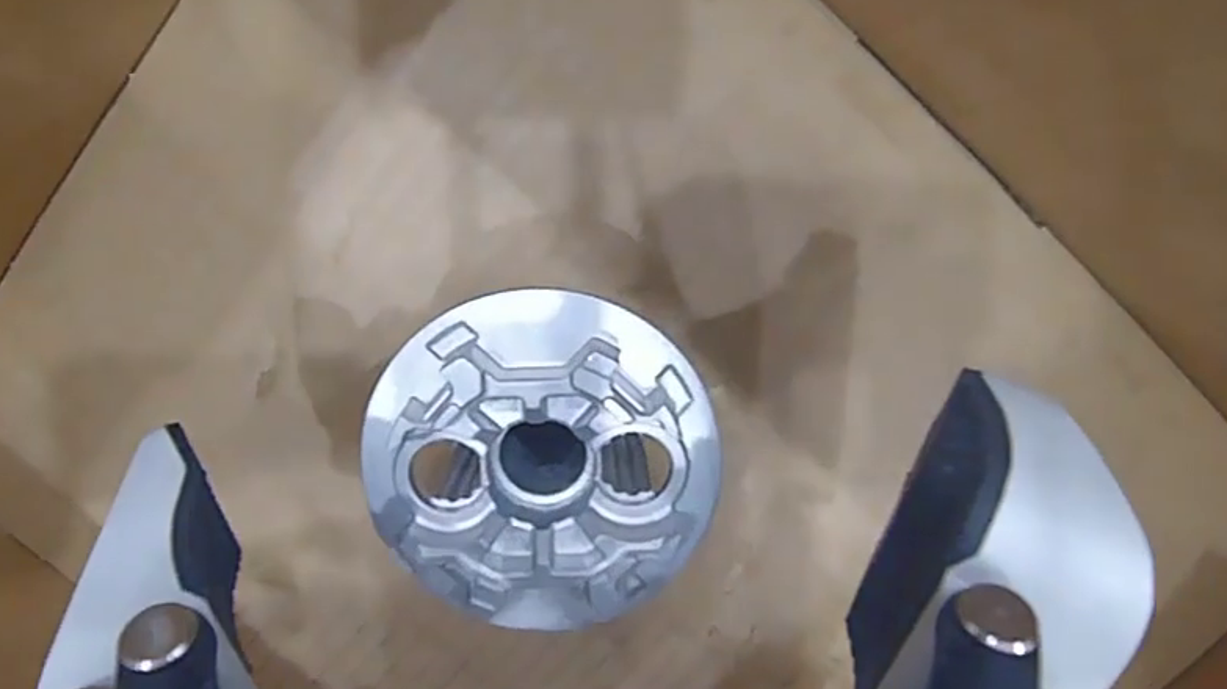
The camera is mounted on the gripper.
> Across, is the round silver metal disc at x=536, y=445 bigger than 0.03 m? Answer yes or no.
yes
